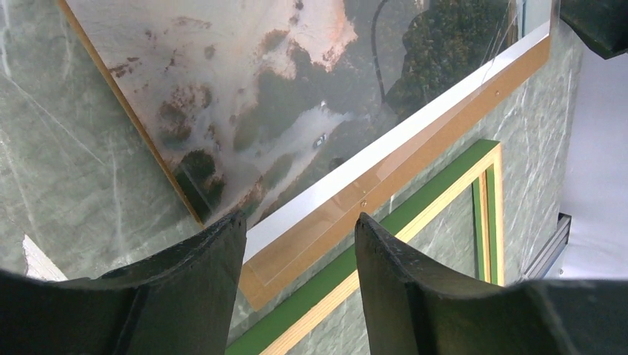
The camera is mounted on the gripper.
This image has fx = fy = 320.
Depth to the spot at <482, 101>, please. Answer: about 29.2 cm
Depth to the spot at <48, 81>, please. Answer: about 11.1 cm
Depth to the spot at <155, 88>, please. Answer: about 13.1 cm
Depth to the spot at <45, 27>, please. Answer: about 10.7 cm
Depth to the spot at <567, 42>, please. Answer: about 39.0 cm
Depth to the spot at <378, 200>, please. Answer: about 23.7 cm
